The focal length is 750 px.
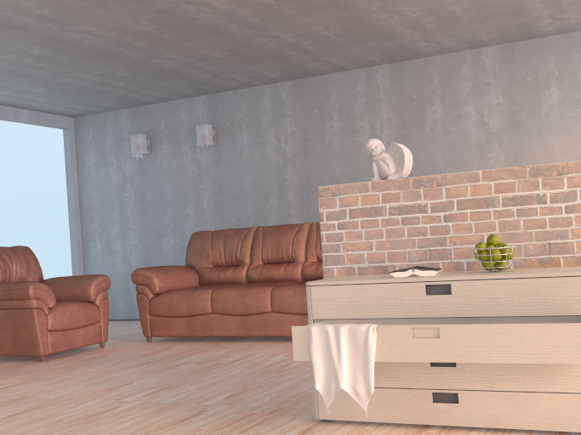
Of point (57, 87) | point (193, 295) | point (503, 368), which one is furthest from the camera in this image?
point (57, 87)

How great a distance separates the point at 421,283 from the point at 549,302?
1.63ft

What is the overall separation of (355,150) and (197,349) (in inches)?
108

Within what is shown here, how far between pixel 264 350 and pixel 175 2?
2.55 meters

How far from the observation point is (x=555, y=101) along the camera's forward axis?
22.0 feet

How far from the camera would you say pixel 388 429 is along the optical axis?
10.0ft

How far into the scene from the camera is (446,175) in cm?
345

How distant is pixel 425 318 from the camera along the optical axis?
3.03 m

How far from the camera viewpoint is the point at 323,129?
25.3ft

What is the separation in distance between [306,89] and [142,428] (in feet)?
16.6

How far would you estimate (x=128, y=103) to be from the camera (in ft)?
27.9

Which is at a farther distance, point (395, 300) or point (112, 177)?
point (112, 177)

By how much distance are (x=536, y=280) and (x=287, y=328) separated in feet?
10.9

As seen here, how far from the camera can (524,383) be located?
112 inches

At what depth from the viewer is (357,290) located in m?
3.15

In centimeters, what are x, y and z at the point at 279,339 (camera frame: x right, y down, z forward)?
(-9, 101, 618)

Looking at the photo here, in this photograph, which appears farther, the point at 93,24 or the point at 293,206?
the point at 293,206

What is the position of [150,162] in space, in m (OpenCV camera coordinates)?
(-1.60, -0.63, 8.66)

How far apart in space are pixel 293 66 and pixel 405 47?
1.11m

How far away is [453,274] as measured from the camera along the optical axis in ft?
10.2

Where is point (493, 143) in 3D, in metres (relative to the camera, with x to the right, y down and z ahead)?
(1.87, -0.68, 6.95)

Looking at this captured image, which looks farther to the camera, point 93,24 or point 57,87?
point 57,87

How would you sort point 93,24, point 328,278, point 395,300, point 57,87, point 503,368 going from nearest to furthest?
1. point 503,368
2. point 395,300
3. point 328,278
4. point 93,24
5. point 57,87
